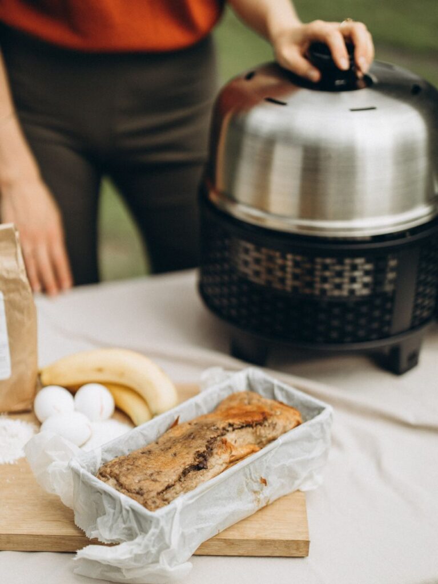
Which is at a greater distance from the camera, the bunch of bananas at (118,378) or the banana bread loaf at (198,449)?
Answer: bunch of bananas
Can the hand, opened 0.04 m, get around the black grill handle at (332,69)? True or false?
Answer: false
